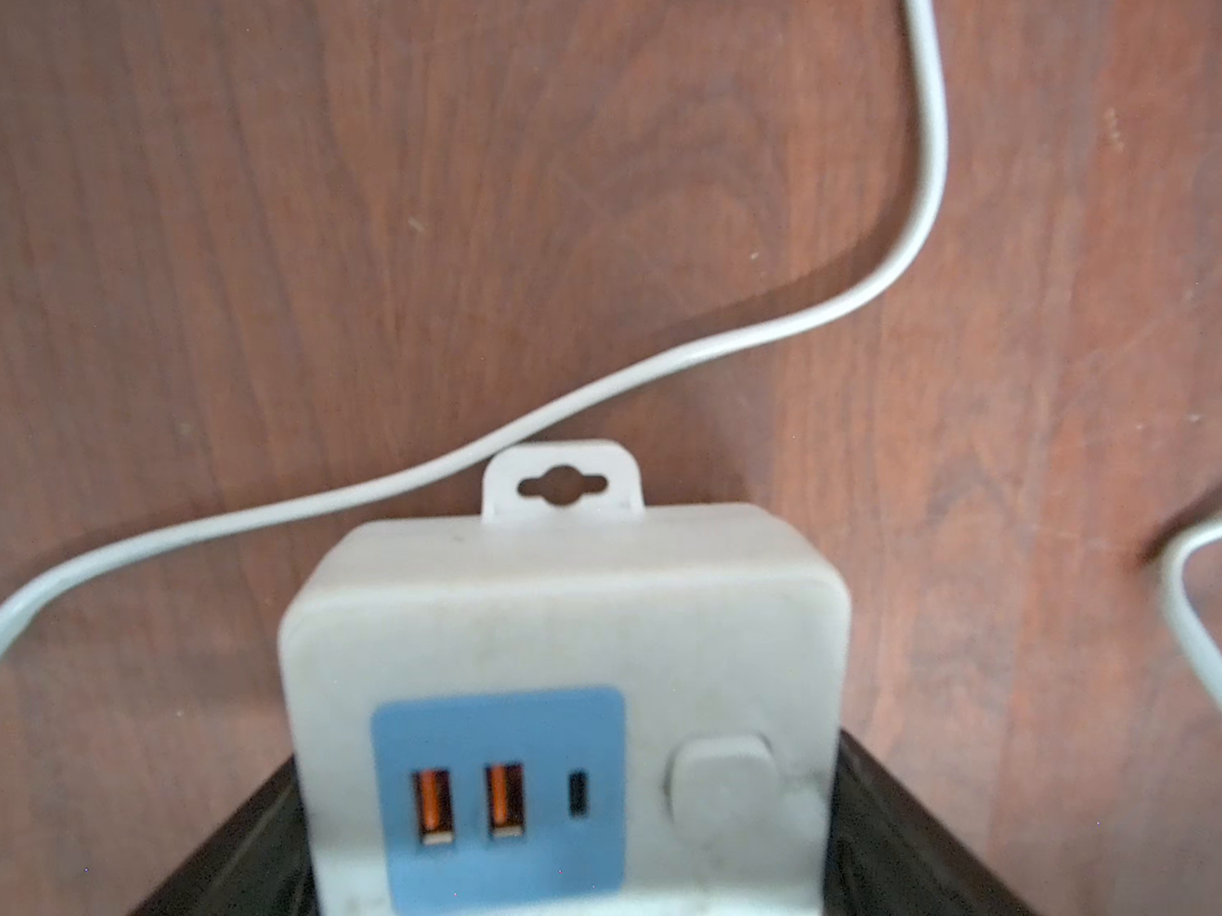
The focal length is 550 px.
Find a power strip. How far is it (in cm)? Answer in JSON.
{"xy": [561, 679], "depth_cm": 6.7}
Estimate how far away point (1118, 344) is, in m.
0.104
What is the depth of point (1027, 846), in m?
0.130
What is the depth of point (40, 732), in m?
0.098
